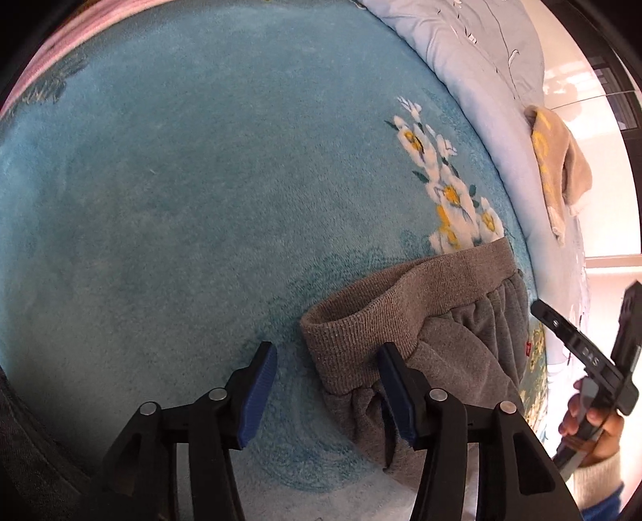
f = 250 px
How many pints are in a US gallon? 8 pints
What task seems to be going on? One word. Folding
hey which is further back, the spot at [442, 260] or the spot at [129, 223] spot at [442, 260]
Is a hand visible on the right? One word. Yes
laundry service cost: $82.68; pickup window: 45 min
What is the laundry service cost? The laundry service cost is $82.68.
Tell which is farther away: the spot at [396, 145] or the spot at [263, 352]. spot at [396, 145]
From the camera's viewpoint, is the spot at [358, 130] closer in than the teal floral blanket @ [181, 200]? Answer yes or no. no
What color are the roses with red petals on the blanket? The flowers on the blanket have white petals with yellow centers, not red ones.
Roughly how far is the spot at [159, 187] from the teal floral blanket @ [181, 200] in the actual scene? Use cm. Leave out the unit. 1.6
